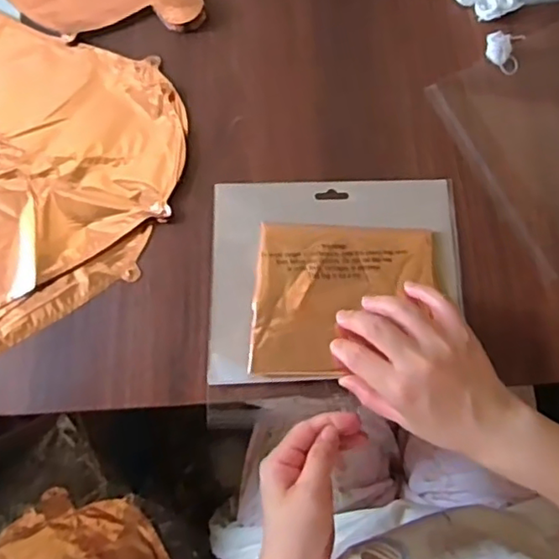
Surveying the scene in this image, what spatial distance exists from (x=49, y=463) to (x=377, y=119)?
702 millimetres

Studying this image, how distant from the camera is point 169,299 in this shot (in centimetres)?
47.6

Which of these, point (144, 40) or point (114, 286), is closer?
point (114, 286)

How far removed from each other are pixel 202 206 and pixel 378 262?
0.153 meters

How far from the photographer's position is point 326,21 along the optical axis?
1.729 feet

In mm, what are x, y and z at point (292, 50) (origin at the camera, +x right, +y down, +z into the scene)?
(13, -206, 521)

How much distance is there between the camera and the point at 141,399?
1.488 ft

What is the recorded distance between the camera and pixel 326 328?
0.442 m

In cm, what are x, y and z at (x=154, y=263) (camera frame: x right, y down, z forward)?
(-9.9, -1.4, 48.6)

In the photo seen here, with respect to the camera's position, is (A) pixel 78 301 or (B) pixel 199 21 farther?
(B) pixel 199 21

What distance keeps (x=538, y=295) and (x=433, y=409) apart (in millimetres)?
148

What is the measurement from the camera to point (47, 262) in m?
0.491

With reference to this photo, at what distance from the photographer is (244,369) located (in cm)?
44.8

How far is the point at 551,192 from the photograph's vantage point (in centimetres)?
47.3

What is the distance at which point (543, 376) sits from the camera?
1.423 feet

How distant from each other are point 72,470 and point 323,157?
63.8 centimetres

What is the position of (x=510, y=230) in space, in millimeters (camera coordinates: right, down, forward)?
(191, -41, 469)

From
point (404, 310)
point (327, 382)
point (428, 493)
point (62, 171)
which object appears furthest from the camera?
point (428, 493)

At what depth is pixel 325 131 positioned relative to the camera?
0.503 meters

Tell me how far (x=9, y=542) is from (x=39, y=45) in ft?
2.257

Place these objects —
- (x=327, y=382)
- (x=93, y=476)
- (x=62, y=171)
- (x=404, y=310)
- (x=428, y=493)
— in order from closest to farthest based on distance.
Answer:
(x=404, y=310) → (x=327, y=382) → (x=62, y=171) → (x=428, y=493) → (x=93, y=476)

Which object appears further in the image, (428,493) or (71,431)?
(71,431)

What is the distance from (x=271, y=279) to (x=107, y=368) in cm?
14.1
